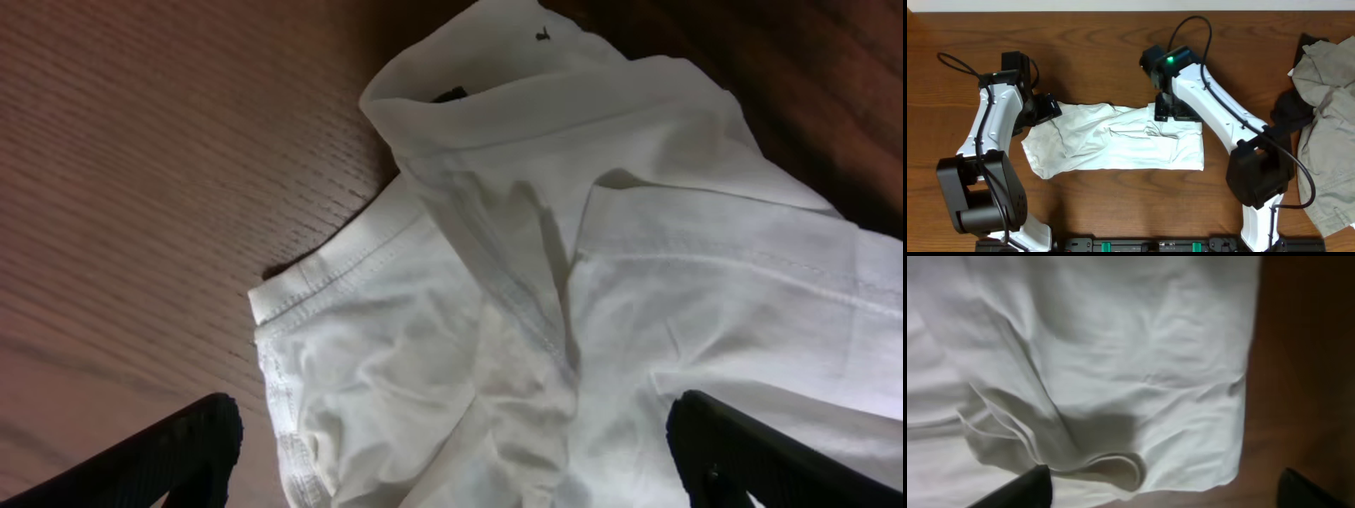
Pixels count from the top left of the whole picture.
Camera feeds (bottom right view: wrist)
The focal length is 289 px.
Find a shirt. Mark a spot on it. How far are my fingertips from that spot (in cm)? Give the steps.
Where the fingertips would meet: pixel (1164, 490), depth ≈ 9.5 cm
Shirt: pixel (1106, 341), depth ≈ 15.0 cm
Ahead = object depth - fingertip depth = 15.0 - 9.5 = 5.5 cm
Right of the fingertips ≈ -3.1 cm
Down from the fingertips ≈ -5.7 cm
Straight-line distance = sqrt(ahead^2 + right^2 + down^2) = sqrt(5.5^2 + (-3.1)^2 + (-5.7)^2) = 8.5 cm
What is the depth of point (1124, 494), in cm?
20.0
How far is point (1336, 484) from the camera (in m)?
0.289
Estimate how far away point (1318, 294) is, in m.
0.194
